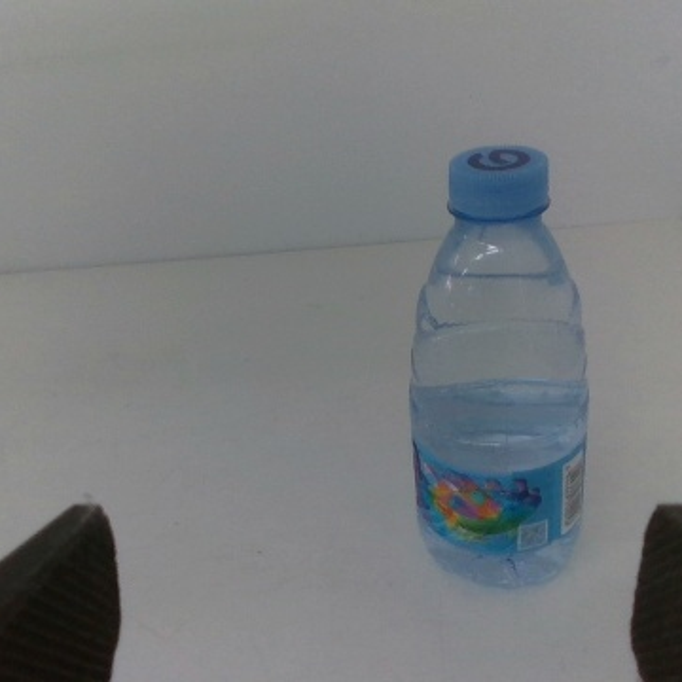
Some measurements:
Guess how far the plain white tabletop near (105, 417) is from the lens. Measure in millimeters.
465 millimetres

Ignore everything else; how wide is the blue cap, in millimeters?
29 millimetres

